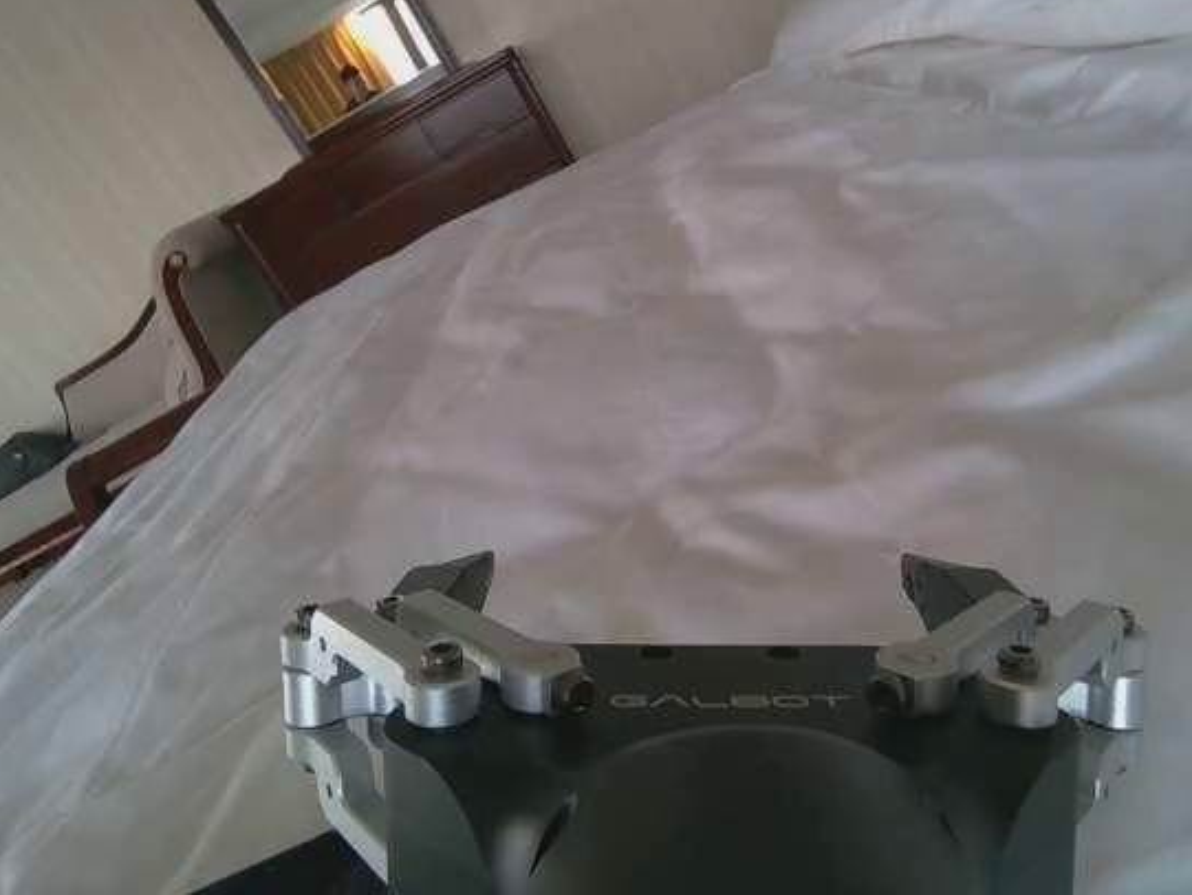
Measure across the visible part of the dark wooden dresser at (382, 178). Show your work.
True span ≈ 112.7 cm
Edges: (250, 247), (538, 99)
Apparent span = √((538 - 250)² + (247 - 99)²) = 324 px
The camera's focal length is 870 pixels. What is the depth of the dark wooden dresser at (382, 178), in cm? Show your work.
Distance = focal length · true span / apparent span = 870 · 112.7 / 324 = 302.6 cm
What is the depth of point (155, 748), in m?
0.425
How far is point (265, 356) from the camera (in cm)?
132.7
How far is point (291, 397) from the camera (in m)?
0.909
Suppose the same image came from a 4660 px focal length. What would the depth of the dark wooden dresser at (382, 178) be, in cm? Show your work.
Distance = focal length · true span / apparent span = 4660 · 112.7 / 324 = 1620.9 cm
